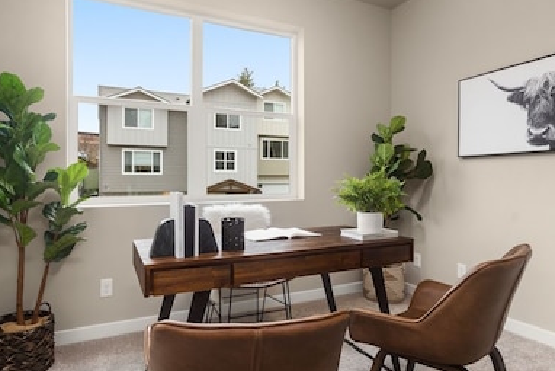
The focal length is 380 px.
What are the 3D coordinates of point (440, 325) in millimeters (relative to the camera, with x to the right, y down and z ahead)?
(606, 521, 1384)

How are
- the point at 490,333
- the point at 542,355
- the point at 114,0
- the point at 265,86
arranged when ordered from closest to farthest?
the point at 490,333 < the point at 542,355 < the point at 114,0 < the point at 265,86

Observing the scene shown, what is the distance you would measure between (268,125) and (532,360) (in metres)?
2.63

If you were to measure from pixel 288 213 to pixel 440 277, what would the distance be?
1.51m

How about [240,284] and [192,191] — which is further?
[192,191]

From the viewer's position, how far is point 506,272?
4.47 feet

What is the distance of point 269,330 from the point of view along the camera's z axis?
2.86 ft

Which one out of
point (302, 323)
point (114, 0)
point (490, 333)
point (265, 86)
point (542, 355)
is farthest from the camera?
point (265, 86)

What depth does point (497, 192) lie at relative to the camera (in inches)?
118

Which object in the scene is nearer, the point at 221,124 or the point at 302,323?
the point at 302,323

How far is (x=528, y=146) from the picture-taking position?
109 inches

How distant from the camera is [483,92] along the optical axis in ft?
10.1

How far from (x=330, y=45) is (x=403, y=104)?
93 centimetres

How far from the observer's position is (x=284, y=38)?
3.61 metres

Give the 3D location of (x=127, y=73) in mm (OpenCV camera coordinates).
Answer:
(-1156, -848, 2937)

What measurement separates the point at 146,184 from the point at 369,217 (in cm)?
176

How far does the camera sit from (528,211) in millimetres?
2782

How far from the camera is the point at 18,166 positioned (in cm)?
200

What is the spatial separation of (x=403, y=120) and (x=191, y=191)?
2.01 metres

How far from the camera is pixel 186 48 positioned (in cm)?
317

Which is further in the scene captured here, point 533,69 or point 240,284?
point 533,69

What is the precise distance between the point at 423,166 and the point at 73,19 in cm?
304

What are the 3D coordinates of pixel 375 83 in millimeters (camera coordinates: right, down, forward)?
(995, -1021, 3944)
